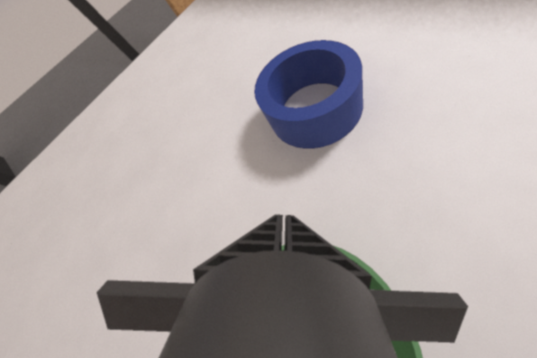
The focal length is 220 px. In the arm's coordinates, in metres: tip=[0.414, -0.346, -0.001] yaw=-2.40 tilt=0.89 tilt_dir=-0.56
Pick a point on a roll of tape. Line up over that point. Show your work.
Roll of tape: pixel (303, 74)
Where the gripper would land if lowered vertically: (308, 244)
Error right in the picture ~ 0.002 m
Error up in the picture ~ 0.180 m
Picture right, in the arm's axes = (cos(yaw), sin(yaw)) = (cos(-2.40), sin(-2.40)) = (-0.737, -0.675)
Picture up, in the arm's axes = (-sin(yaw), cos(yaw)) = (0.675, -0.737)
Move = error right * picture right + error up * picture up = 0.002 * (-0.737, -0.675) + 0.180 * (0.675, -0.737) = (0.120, -0.134) m
Target = tip + move = (0.414, -0.346) + (0.120, -0.134) = (0.534, -0.480) m
Distance to move = sqrt(0.120**2 + (-0.134)**2) = 0.180 m
Already lined up (within 0.02 m)? 0.180 >= 0.02, so no
